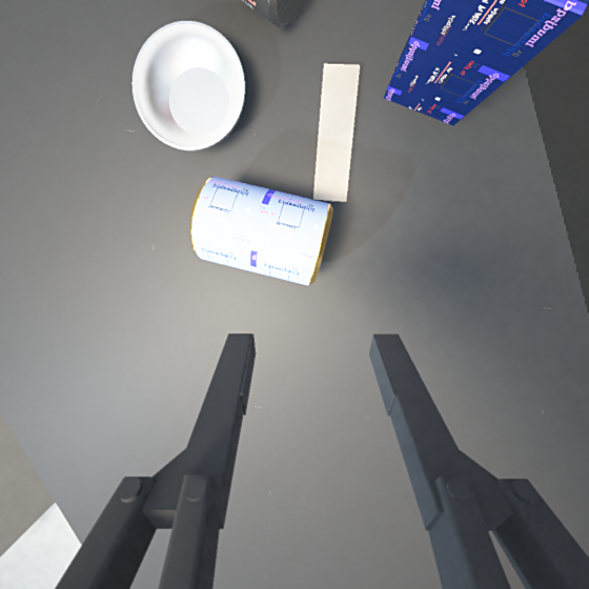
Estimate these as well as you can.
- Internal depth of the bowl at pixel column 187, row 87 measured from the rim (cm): 2.4 cm
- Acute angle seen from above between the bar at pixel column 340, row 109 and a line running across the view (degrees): 86°
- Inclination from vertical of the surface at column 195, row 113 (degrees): 90°
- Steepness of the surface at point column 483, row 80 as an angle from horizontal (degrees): 90°
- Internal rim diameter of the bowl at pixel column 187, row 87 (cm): 9.7 cm
